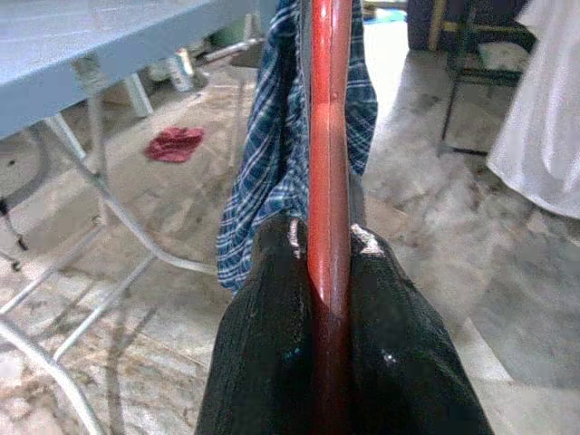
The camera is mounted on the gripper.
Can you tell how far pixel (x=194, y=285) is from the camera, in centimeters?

Pixel (x=194, y=285) sits about 102.7 centimeters away.

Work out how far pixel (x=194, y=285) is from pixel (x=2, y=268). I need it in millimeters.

Approximately 606 millimeters.

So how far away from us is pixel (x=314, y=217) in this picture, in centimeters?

Its depth is about 7.6 centimeters.

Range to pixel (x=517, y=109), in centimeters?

About 107.5 centimeters from the camera.

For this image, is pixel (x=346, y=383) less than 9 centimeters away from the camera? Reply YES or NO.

YES.

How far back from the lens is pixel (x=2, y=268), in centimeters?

Roughly 110.8 centimeters from the viewpoint.

